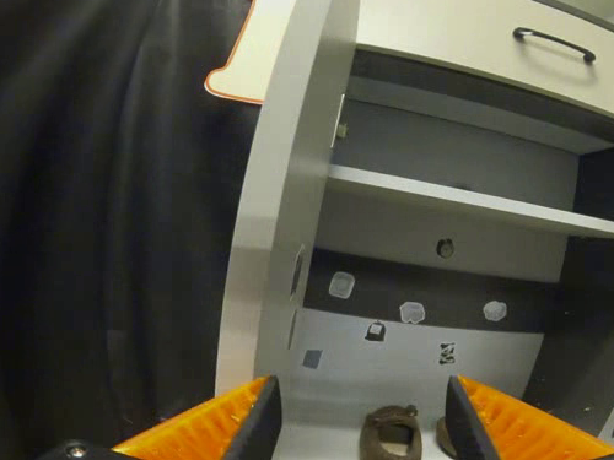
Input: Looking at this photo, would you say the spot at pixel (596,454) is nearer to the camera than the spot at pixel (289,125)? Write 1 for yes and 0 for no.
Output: 1
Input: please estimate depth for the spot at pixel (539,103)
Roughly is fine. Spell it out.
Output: thirty-six centimetres
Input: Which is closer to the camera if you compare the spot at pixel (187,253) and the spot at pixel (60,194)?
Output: the spot at pixel (60,194)
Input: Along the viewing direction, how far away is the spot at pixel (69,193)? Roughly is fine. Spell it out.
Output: fifty-eight centimetres
